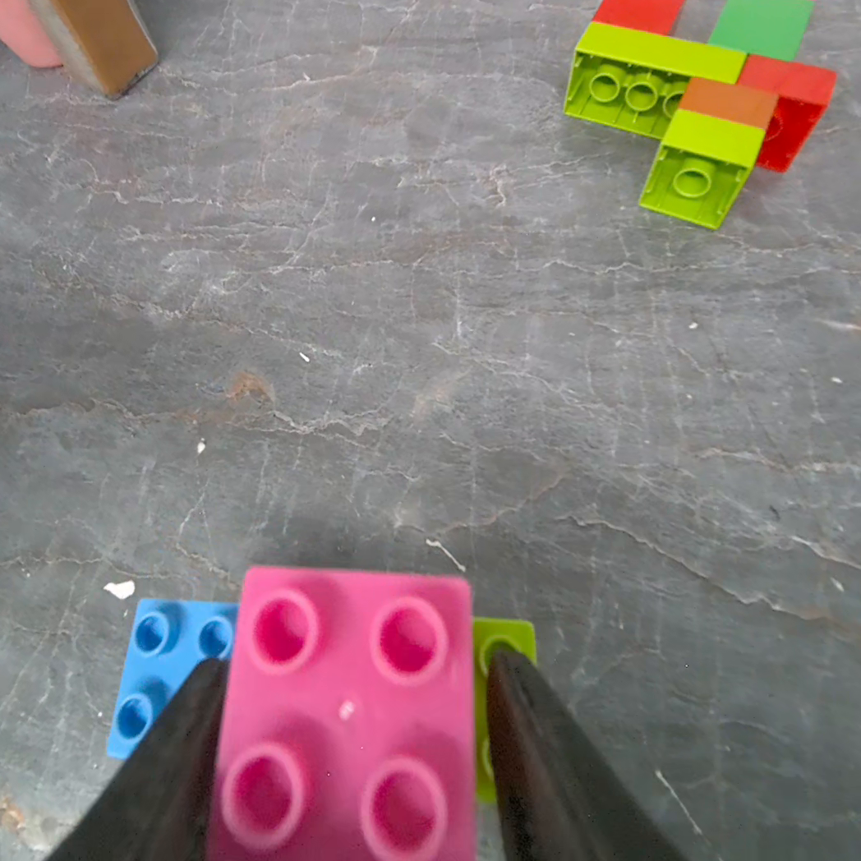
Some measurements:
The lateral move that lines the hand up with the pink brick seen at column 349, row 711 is 0.2 cm to the left.
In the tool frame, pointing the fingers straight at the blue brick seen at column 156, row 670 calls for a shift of 4.7 cm to the left and 2.6 cm down.
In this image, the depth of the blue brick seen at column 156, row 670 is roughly 12.6 cm.
